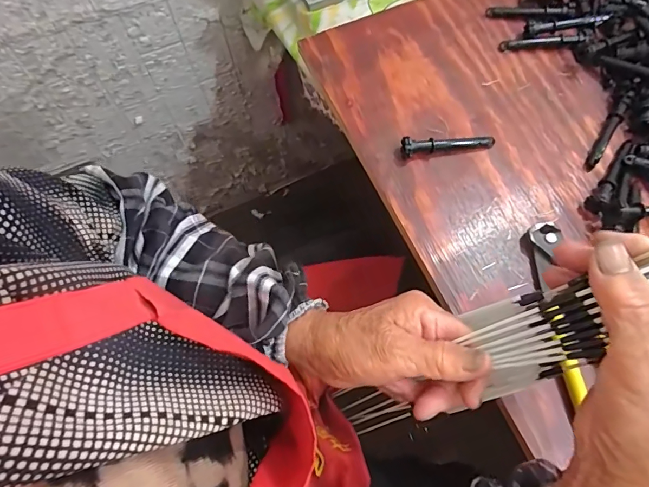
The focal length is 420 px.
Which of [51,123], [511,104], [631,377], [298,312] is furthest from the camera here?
[51,123]

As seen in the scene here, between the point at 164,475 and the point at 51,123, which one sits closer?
the point at 164,475

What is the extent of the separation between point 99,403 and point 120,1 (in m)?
0.636

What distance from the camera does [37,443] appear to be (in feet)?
0.478

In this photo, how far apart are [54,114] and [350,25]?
535 mm

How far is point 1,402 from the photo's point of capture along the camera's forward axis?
0.486ft

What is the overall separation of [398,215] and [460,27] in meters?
0.258

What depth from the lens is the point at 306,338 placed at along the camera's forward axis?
29.9cm

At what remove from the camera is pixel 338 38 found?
505mm

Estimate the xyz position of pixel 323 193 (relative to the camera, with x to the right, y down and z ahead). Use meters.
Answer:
(-0.004, -0.148, 1.257)

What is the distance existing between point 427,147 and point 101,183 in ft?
0.982

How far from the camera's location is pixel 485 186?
1.387 feet

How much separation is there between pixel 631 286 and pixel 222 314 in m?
0.245

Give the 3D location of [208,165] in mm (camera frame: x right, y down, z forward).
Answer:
(-279, -188, 1016)

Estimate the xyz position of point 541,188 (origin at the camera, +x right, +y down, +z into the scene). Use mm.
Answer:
(215, -54, 418)

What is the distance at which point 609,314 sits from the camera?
201mm

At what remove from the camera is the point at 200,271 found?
311mm

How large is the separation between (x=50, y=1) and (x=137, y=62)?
0.489 ft

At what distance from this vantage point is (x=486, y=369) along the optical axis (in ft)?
0.848

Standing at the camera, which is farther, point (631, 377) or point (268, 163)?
point (268, 163)

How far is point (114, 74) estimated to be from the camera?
70.6 cm

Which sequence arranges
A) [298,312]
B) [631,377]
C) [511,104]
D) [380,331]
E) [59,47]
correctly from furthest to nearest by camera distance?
1. [59,47]
2. [511,104]
3. [298,312]
4. [380,331]
5. [631,377]

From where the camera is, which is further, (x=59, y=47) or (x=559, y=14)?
(x=59, y=47)
